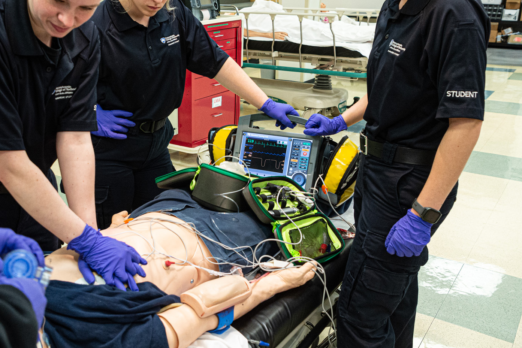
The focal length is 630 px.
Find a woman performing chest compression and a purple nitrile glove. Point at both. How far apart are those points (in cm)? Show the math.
Woman performing chest compression: pixel (30, 100), depth ≈ 146.5 cm
Purple nitrile glove: pixel (107, 259), depth ≈ 147.2 cm
Gap across the image ≈ 41.1 cm
Depth gap = 147.2 - 146.5 = 0.7 cm
Total distance = √(gap across the image² + depth gap²) = √(41.1² + 0.7²) = 41.1 cm
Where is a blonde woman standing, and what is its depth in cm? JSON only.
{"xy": [151, 72], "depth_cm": 199.5}
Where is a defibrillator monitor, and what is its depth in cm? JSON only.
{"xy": [276, 151], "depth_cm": 225.3}
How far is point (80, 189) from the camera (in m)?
1.642
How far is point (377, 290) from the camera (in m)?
1.562
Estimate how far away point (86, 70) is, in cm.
159.8
